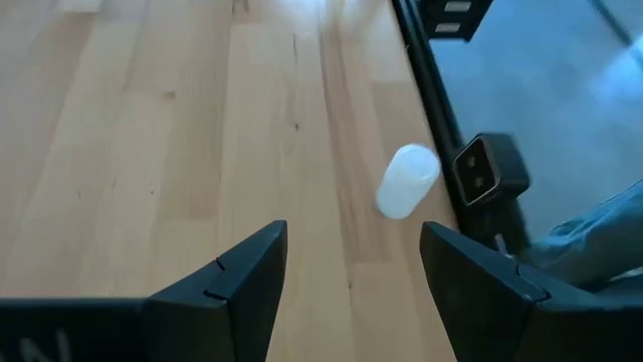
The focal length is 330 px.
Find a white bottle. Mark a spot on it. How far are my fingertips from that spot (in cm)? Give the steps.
Where the fingertips would meet: pixel (354, 241), depth ≈ 11.0 cm
White bottle: pixel (412, 174), depth ≈ 21.3 cm
Forward = object depth − fingertip depth = 21.3 − 11.0 = 10.3 cm
Right of the fingertips ≈ 4.8 cm
Down from the fingertips ≈ -2.6 cm
Distance = √(forward² + right² + down²) = √(10.3² + 4.8² + (-2.6)²) = 11.7 cm
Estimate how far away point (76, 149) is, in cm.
27.0
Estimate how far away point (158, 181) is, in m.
0.262
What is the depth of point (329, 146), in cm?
29.2
